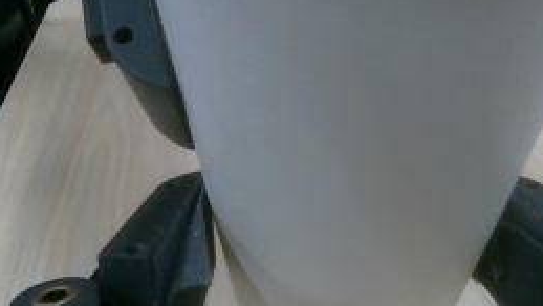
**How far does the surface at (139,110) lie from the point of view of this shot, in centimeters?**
28.8cm, roughly.

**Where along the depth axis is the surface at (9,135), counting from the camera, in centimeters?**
26.9cm or so.

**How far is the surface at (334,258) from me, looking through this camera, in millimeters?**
Roughly 67mm from the viewpoint.

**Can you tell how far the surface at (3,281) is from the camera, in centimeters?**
Around 18.2cm.

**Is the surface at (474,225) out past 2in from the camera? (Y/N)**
Y

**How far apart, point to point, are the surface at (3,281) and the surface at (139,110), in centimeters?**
Approximately 13.2cm.

